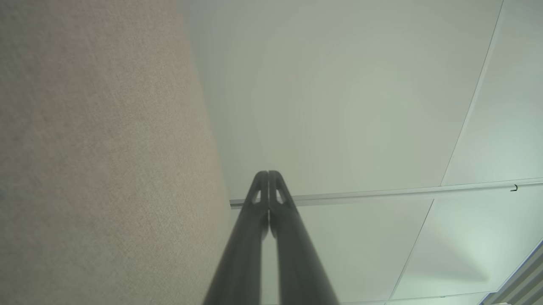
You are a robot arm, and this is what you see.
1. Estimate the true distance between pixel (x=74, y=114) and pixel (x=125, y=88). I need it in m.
Around 0.055 m
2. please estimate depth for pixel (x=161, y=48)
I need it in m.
Around 0.246 m
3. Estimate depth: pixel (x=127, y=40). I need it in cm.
Around 18.7 cm
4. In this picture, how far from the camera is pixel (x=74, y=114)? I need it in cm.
Around 13.7 cm
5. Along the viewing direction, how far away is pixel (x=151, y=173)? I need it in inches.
Around 8.5 in
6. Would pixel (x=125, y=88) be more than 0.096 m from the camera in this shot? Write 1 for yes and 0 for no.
1
